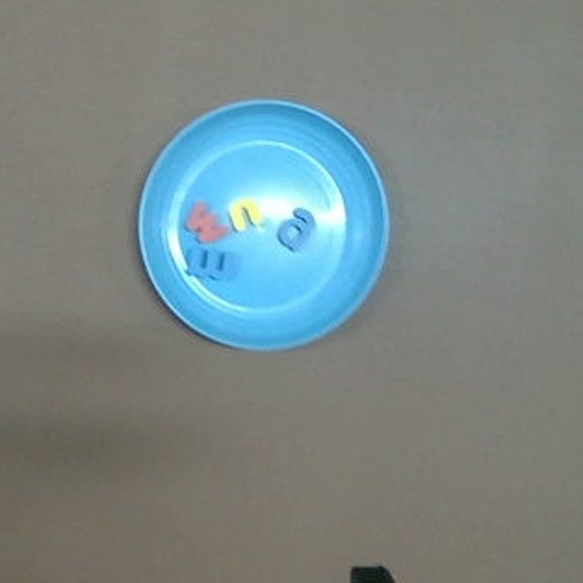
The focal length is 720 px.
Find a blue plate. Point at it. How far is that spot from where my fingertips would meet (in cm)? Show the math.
Where the fingertips would meet: pixel (140, 578), depth ≈ 16.4 cm
Blue plate: pixel (264, 220), depth ≈ 58.9 cm
Ahead = object depth - fingertip depth = 58.9 - 16.4 = 42.5 cm
Right of the fingertips ≈ 7.4 cm
Down from the fingertips ≈ -13.9 cm
Distance = √(ahead² + right² + down²) = √(42.5² + 7.4² + (-13.9)²) = 45.3 cm
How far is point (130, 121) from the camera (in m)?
0.59
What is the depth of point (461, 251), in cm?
58.9
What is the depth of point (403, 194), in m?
0.59
